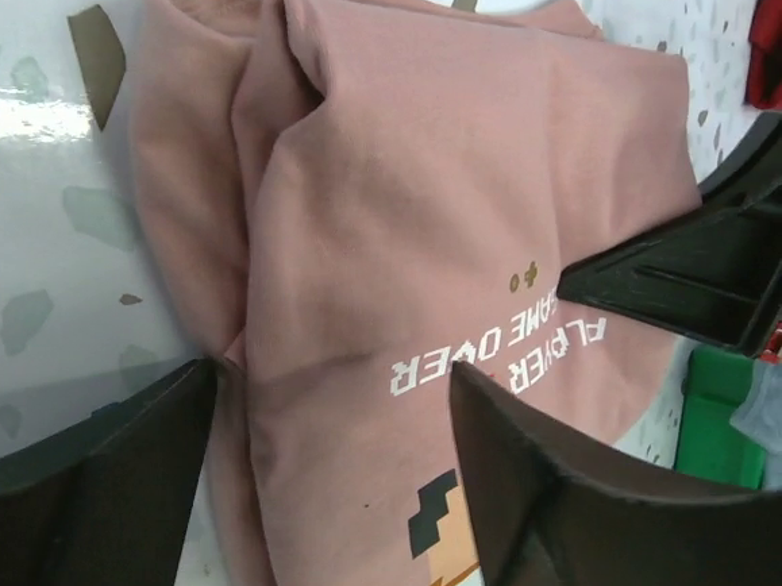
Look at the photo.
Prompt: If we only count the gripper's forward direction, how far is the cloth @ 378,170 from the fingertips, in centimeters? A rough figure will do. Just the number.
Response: 3

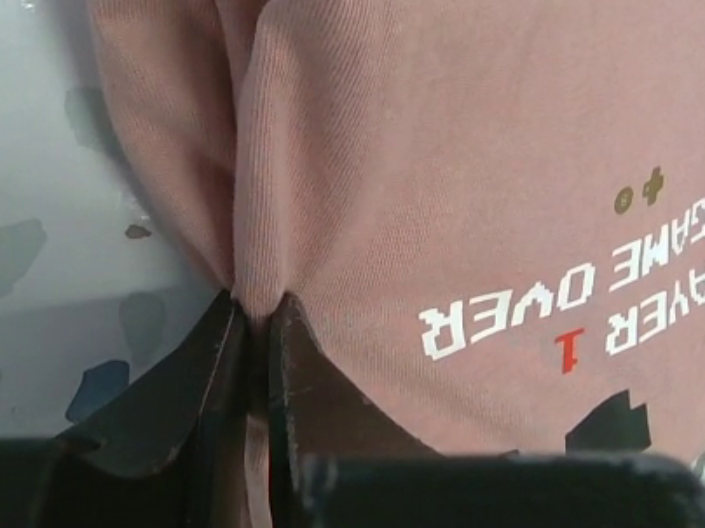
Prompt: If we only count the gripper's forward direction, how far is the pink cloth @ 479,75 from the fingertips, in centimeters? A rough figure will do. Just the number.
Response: 3

